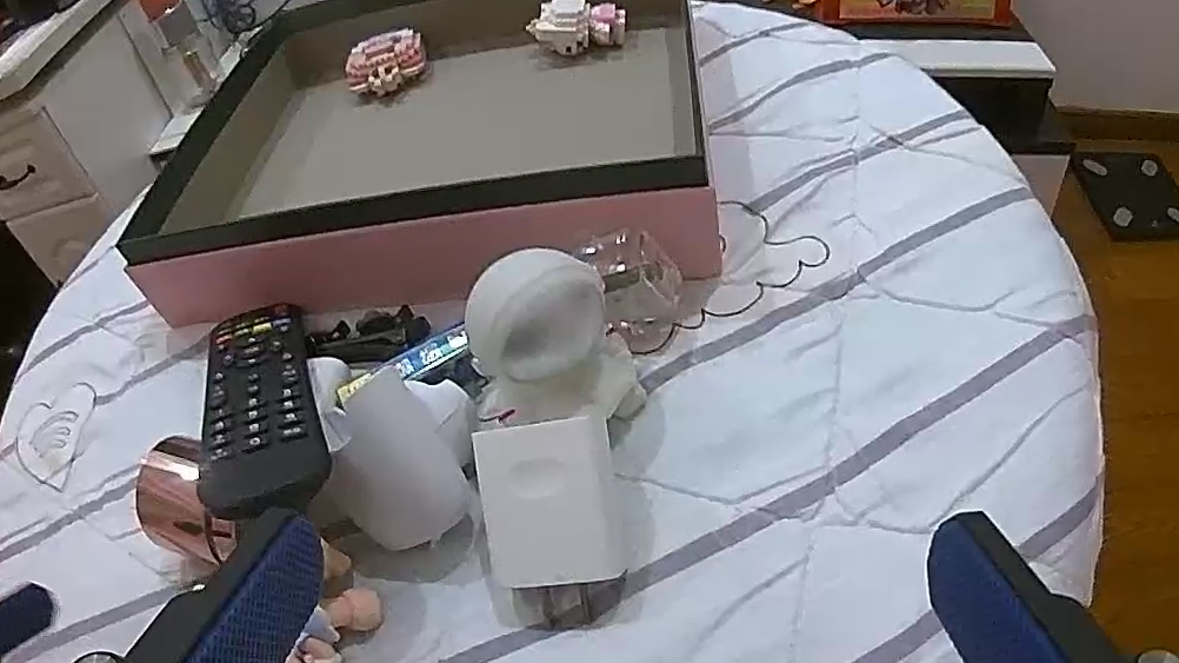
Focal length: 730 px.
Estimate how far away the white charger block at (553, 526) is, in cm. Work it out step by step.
Physical size: about 4.9 cm
Endpoints: (538, 423), (562, 584)
Size in pixels = sqrt((562 - 538)^2 + (584 - 423)^2) = 163 px
Distance from the camera = focal length * physical size / size in pixels = 730 * 4.9 / 163 = 21.9 cm
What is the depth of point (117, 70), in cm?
95.8
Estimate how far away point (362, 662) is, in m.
0.21
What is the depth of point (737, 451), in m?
0.24
